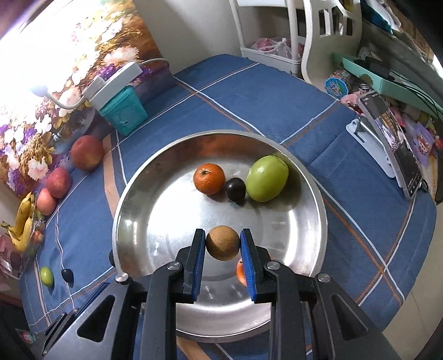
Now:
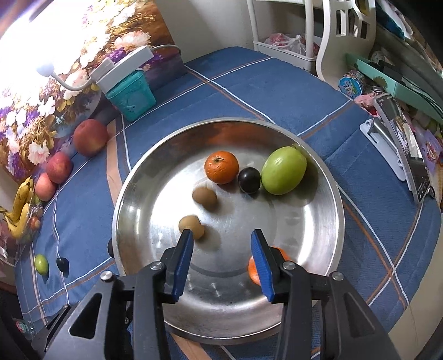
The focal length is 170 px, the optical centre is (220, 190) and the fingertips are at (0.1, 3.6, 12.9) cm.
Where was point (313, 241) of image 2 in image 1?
[298, 244]
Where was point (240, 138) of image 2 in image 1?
[226, 150]
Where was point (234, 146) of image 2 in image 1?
[221, 157]
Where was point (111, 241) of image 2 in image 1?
[112, 251]
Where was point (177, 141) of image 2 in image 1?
[168, 155]
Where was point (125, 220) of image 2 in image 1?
[124, 232]
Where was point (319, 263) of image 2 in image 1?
[304, 265]
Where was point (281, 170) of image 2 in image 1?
[263, 178]
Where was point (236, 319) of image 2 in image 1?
[229, 319]
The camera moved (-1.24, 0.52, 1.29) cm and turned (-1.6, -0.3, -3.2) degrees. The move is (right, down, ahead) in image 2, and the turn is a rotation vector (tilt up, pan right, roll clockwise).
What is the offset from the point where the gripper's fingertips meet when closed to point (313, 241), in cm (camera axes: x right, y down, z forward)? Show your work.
In image 1: (298, 244)
Lens distortion: too large to triangulate
Depth by eye ≈ 13.8 cm
Right of the camera ≈ 8.8 cm
Down from the camera ≈ 4.9 cm
Offset = (right, down, depth) − fingertips = (8.8, 4.9, 13.8) − (0.1, 3.6, 12.9) = (8.7, 1.3, 0.9) cm
Is that point where the fingertips would close? no
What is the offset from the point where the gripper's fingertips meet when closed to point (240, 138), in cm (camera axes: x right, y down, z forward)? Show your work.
In image 1: (226, 150)
Lens distortion: small
Without the rotation = (226, 150) rotated by (1.6, 0.3, 3.2) degrees = (229, 145)
Disparity in x = 229 − 240 = -11 px
Pixels from centre = 229 − 220 = 9 px
Depth = (focal length × move right − pixels from centre × move ahead) / disparity = (170 × (-1.24) − 9 × 1.29) / (-11) = (-210.8 − 11.61) / (-11) = -222.41 / (-11) = 20.2 cm
Right of the camera ≈ 2.4 cm
Down from the camera ≈ -6.4 cm
Offset = (right, down, depth) − fingertips = (2.4, -6.4, 20.2) − (0.1, 3.6, 12.9) = (2.3, -10.0, 7.3) cm
Is that point where the fingertips would close? no
